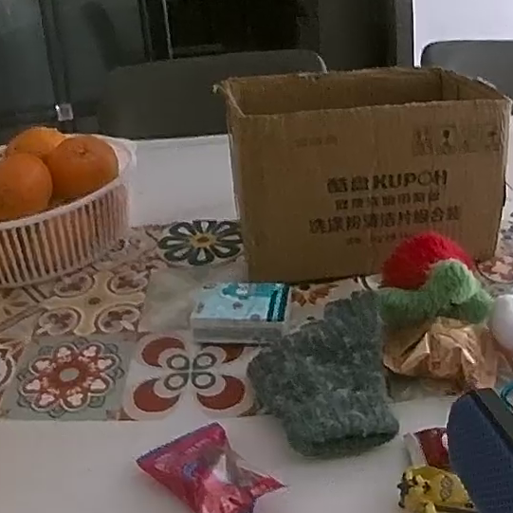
Does moving the brown cardboard box near column 347, row 162 to the image centre require increasing its x-coordinate?
no
To slide the brown cardboard box near column 347, row 162 toward the centre of the photo, which side of it should I push, left or right?
right
If the green knitted cloth near column 320, row 380 were laid flat and centered on top of the brown cardboard box near column 347, row 162, would it overhang the edges?
no
